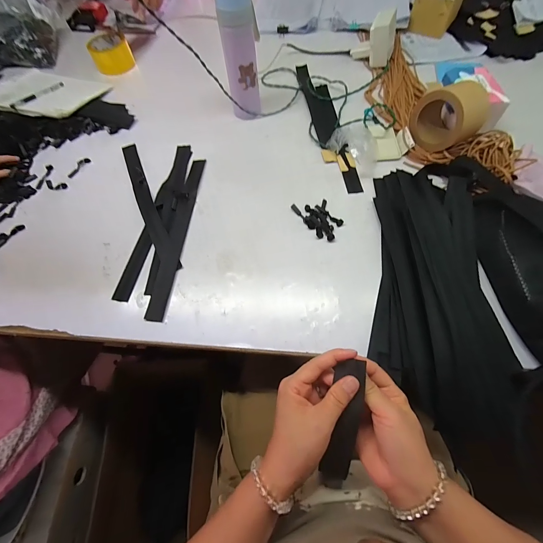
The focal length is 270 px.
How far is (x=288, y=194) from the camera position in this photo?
53.9 cm

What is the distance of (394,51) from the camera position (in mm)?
698

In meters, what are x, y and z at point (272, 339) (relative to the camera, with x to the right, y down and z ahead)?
(0.002, 0.104, 0.420)

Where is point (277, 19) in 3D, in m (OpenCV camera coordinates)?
(0.017, -0.744, 0.808)

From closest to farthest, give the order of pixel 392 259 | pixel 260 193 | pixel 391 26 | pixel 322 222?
pixel 392 259, pixel 322 222, pixel 260 193, pixel 391 26

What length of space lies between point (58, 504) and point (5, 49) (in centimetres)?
113.1

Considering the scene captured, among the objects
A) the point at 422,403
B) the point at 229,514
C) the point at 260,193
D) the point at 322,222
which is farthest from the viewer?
the point at 260,193

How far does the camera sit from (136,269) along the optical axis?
1.573 feet

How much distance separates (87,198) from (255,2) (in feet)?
2.69

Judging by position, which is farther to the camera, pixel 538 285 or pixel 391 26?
pixel 391 26

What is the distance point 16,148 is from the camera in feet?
1.93

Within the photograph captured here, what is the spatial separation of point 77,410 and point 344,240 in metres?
0.72

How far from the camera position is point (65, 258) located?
48.7cm

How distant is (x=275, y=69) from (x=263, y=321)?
0.66 metres

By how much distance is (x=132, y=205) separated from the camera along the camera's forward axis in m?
0.53

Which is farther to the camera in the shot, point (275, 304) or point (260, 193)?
point (260, 193)

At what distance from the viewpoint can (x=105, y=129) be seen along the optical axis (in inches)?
25.22

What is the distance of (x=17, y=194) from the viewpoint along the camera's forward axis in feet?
1.83

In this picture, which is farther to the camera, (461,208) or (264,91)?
(264,91)

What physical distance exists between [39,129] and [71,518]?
883 mm

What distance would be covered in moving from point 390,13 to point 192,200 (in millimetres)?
628

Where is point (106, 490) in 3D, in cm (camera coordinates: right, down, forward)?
(-42.4, 56.2, 70.5)

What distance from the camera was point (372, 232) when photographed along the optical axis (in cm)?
48.2
